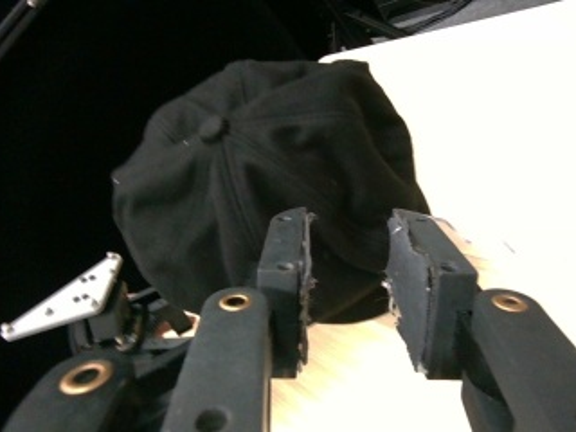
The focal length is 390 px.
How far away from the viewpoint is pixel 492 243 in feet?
1.097

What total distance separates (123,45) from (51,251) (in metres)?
0.594

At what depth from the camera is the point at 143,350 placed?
33.1 centimetres

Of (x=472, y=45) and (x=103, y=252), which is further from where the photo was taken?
(x=103, y=252)

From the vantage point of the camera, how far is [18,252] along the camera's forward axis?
41.62 inches

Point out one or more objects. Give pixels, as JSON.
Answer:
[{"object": "cap", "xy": [267, 171]}]

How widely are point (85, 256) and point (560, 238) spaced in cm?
117.8

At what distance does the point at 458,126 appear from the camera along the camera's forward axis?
42.1cm

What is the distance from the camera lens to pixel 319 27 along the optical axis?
5.398ft

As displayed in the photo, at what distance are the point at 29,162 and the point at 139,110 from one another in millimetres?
312

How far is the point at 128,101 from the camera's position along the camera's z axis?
1137mm

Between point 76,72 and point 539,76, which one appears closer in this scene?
point 539,76

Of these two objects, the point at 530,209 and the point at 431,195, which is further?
the point at 431,195

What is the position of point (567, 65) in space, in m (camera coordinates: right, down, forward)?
(0.274, -0.147, 0.362)

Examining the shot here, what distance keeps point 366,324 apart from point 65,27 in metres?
1.056

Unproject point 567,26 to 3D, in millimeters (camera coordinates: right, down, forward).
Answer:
(288, -196, 382)

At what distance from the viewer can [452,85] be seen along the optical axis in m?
0.455

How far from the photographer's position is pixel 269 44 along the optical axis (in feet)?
4.559
